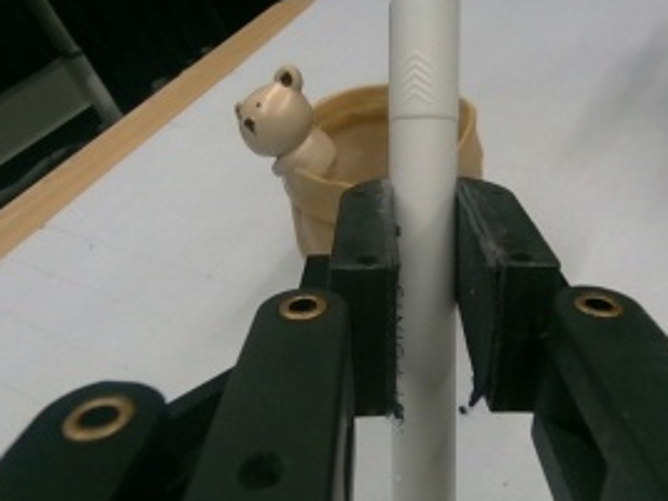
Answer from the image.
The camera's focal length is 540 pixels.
1. how far away is the smooth white cylindrical pen at pixel (422, 213) from the camera in this shot
[1] 17 cm [2] 30 cm [3] 9 cm [4] 53 cm
3
2. Between the smooth white cylindrical pen at pixel (422, 213) and pixel (140, 18), what's the distance?
[1] 218 cm [2] 1175 cm [3] 670 cm [4] 382 cm
1
3. If you measured from the camera, would pixel (198, 48) or pixel (310, 125) be closer?
[1] pixel (310, 125) [2] pixel (198, 48)
1
4. From the camera's point of view, how much farther is pixel (272, 43) than pixel (73, 357)?
[1] 38 cm [2] 22 cm
2
5. If you measured straight from pixel (73, 357) to pixel (310, 125) with a ruler, what would you get?
[1] 17 cm [2] 10 cm
1
6. Distance between pixel (272, 43) and pixel (21, 41) please
[1] 63 cm [2] 13 cm [3] 29 cm [4] 137 cm
4
